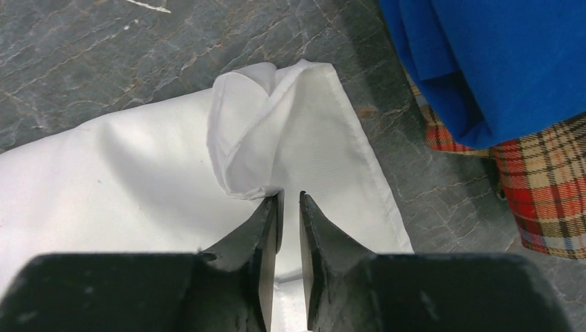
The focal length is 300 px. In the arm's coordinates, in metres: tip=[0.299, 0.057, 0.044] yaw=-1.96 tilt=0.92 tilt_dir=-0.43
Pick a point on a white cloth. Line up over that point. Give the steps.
White cloth: pixel (110, 189)
Spot straight below the gripper: (286, 196)
Gap right in the picture ≈ -0.101 m
Gap up in the picture ≈ 0.005 m
Picture right, in the arm's axes = (cos(yaw), sin(yaw)) = (cos(-1.96), sin(-1.96)) = (-0.379, -0.925)
Picture up, in the arm's axes = (-sin(yaw), cos(yaw)) = (0.925, -0.379)
Move = gap right * picture right + gap up * picture up = -0.101 * (-0.379, -0.925) + 0.005 * (0.925, -0.379) = (0.043, 0.092) m
Goal = tip + move = (0.299, 0.057) + (0.043, 0.092) = (0.342, 0.149) m
Distance to move = sqrt(0.043^2 + 0.092^2) = 0.102 m
Already lined up (within 0.02 m)? 0.102 >= 0.02, so no
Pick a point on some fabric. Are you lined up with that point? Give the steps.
Fabric: pixel (493, 53)
Spot straight below the gripper: (286, 196)
Gap right in the picture ≈ 0.073 m
Gap up in the picture ≈ 0.057 m
Picture right, in the arm's axes = (cos(yaw), sin(yaw)) = (cos(-1.96), sin(-1.96)) = (-0.379, -0.925)
Picture up, in the arm's axes = (-sin(yaw), cos(yaw)) = (0.925, -0.379)
Move = gap right * picture right + gap up * picture up = 0.073 * (-0.379, -0.925) + 0.057 * (0.925, -0.379) = (0.025, -0.089) m
Goal = tip + move = (0.299, 0.057) + (0.025, -0.089) = (0.324, -0.032) m
Distance to move = sqrt(0.025^2 + (-0.089)^2) = 0.092 m
Lined up (within 0.02 m)? 0.092 >= 0.02, so no
